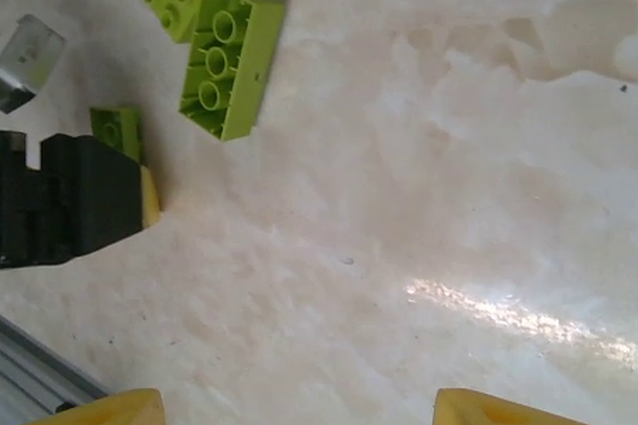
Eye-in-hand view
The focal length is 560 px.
which way should the gripper go, right or left, to line up with the long lime green brick seen at 240,21? Return JSON.
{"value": "left"}

Gripper should avoid the long lime green brick seen at 240,21. Up or down in the image? Return JSON.
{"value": "down"}

